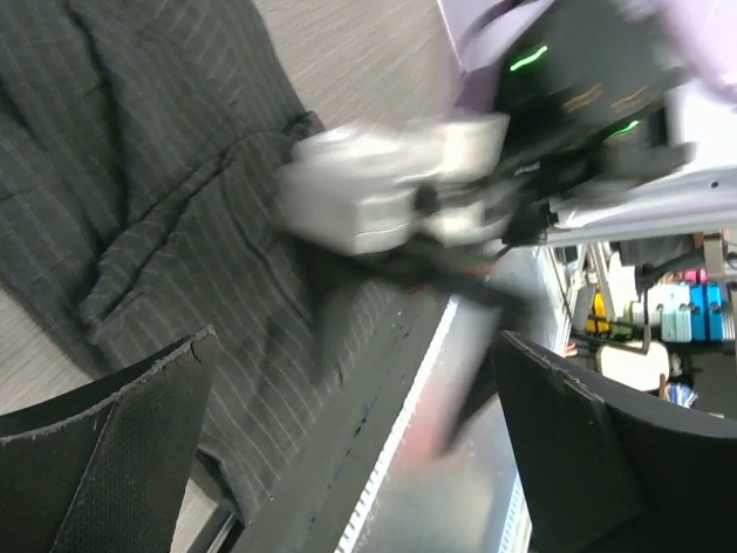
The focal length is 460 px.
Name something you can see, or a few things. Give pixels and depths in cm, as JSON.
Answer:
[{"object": "striped cloth", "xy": [145, 195], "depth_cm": 27.1}]

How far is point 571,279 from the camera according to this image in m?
1.163

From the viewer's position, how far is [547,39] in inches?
6.77

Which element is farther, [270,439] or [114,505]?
[270,439]

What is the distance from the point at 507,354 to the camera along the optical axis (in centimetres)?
13.4

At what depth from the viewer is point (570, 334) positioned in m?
1.120

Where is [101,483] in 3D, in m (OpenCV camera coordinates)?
(-0.048, 0.037, 0.081)

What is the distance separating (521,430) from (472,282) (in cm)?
8.9

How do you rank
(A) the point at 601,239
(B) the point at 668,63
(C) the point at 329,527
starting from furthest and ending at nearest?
(A) the point at 601,239 → (C) the point at 329,527 → (B) the point at 668,63

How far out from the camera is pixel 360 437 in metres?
0.437

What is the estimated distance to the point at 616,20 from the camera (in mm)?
179

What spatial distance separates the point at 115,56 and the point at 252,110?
108 millimetres

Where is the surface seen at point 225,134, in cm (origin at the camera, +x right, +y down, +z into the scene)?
(-10.2, -10.2, 32.8)

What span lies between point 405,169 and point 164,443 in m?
0.113

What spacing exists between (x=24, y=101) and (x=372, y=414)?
14.35 inches

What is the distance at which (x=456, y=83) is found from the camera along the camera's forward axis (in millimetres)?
693

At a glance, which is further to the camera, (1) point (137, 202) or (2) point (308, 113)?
(2) point (308, 113)

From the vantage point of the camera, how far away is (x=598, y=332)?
2791 mm
